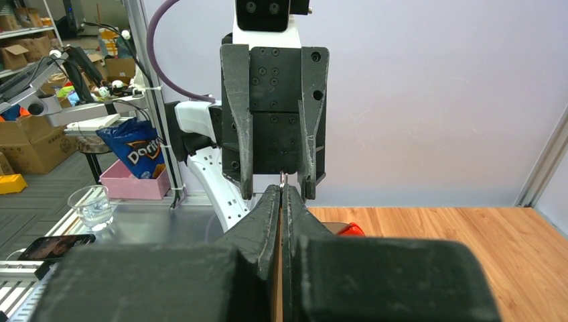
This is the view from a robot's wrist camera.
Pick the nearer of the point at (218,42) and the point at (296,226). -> The point at (296,226)
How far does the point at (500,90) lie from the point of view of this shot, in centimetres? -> 68.4 cm
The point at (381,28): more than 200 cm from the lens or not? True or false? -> False
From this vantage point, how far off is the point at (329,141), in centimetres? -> 76.6 cm
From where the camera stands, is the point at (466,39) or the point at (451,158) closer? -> The point at (466,39)
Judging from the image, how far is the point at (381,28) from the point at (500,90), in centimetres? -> 33.4 cm
